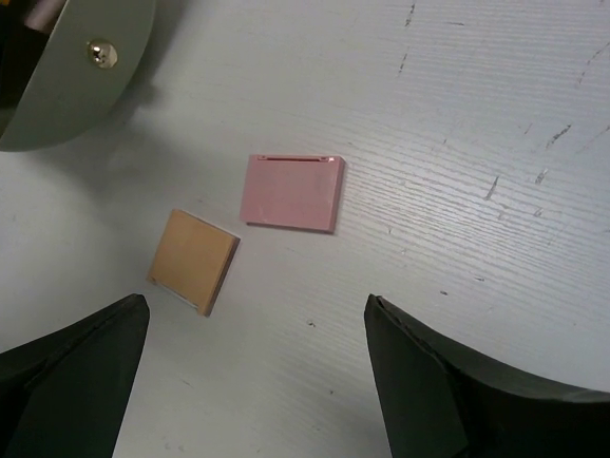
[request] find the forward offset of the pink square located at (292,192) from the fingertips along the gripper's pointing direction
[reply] Roughly 0.143m
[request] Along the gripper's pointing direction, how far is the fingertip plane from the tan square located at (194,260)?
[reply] Roughly 0.125m
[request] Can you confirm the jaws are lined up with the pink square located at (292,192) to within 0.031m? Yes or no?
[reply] No
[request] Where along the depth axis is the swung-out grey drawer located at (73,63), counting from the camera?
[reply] Roughly 0.323m
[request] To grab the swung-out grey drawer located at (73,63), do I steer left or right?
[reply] Left
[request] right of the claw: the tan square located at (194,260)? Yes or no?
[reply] No
